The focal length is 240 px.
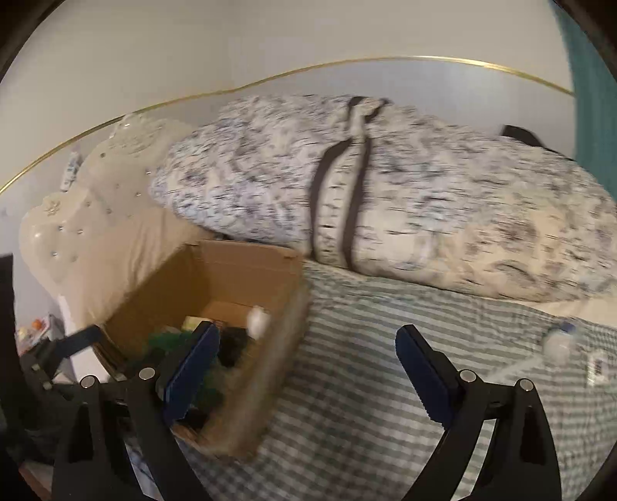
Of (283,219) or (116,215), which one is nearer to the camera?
(283,219)

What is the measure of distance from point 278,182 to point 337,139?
0.215 metres

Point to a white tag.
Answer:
[596, 365]

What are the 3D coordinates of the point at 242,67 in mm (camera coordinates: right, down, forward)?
(-447, -1290, 1175)

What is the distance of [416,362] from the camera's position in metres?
0.086

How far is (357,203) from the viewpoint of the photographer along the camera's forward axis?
44.8 centimetres

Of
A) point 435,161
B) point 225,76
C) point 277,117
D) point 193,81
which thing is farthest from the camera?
point 225,76

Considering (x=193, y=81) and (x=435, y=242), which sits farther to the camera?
(x=193, y=81)

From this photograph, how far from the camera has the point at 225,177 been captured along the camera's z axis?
0.577m

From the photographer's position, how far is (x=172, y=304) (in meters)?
0.356

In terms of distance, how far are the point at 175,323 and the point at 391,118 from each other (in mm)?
792

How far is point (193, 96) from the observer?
3.607 ft

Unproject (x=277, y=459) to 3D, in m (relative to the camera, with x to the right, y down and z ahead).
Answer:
(-0.038, 0.243, 0.210)

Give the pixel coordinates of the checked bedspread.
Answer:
[366, 404]

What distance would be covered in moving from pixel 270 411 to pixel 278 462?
74mm

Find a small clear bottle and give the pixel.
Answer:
[557, 342]

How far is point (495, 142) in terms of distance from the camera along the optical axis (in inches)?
17.97

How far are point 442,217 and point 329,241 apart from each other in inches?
8.96

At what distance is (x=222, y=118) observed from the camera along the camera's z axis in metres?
0.821

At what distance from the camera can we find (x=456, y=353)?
0.295m
